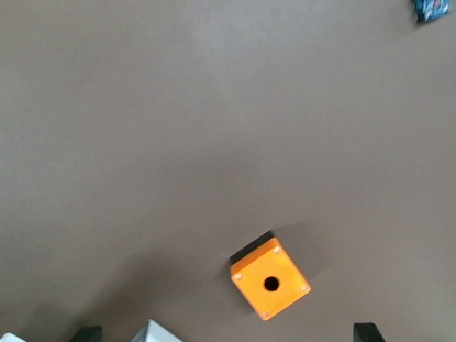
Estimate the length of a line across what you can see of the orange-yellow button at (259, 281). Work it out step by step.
Actual size ≈ 7.5 cm
Edge pixels: (242, 294), (291, 260)
Size in pixels = sqrt((291 - 242)^2 + (294 - 260)^2) = 60 px
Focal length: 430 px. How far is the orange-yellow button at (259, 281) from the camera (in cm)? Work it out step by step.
Distance from the camera = focal length * actual size / size in pixels = 430 * 7.5 / 60 = 53.8 cm
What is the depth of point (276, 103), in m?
0.553
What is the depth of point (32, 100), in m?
0.521
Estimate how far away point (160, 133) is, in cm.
54.6
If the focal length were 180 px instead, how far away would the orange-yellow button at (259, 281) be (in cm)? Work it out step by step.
Distance from the camera = focal length * actual size / size in pixels = 180 * 7.5 / 60 = 22.5 cm
